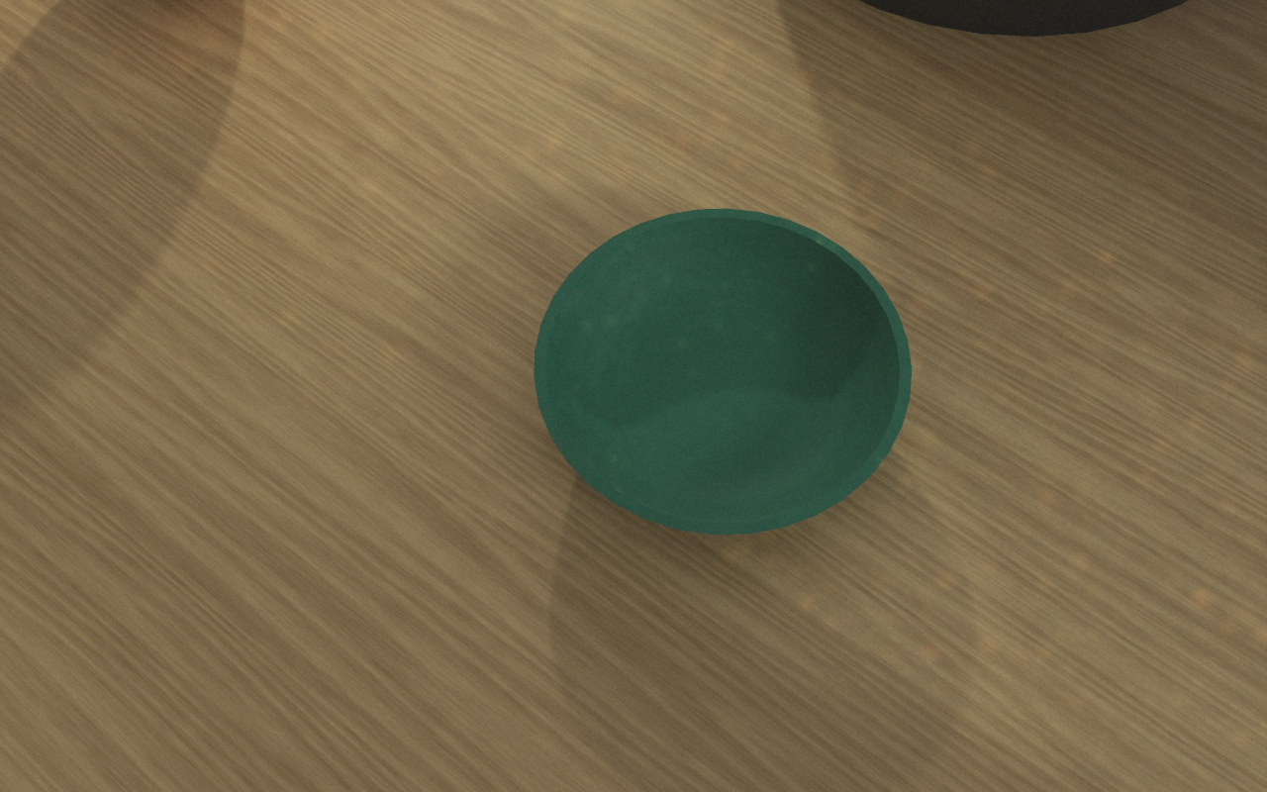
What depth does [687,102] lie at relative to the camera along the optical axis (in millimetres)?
376

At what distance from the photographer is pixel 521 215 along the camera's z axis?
0.356 meters

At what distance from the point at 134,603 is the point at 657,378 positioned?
0.145m

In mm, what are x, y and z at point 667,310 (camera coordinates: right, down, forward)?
(9, -24, 333)

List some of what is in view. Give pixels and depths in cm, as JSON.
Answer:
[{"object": "bowl", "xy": [723, 371], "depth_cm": 32.4}]

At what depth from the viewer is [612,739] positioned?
282mm

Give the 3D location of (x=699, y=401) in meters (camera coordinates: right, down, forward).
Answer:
(0.018, 0.001, 0.320)

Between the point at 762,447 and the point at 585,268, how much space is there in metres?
0.067

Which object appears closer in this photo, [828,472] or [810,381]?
[828,472]

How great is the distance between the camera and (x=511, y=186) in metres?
0.362

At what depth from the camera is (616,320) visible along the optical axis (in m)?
0.329

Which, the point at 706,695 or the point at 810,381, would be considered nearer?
the point at 706,695

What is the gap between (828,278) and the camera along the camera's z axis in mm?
325

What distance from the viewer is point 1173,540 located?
0.302 metres

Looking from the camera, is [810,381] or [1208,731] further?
[810,381]

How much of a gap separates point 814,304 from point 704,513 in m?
0.070

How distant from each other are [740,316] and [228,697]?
164 mm

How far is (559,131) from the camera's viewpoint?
0.371 m
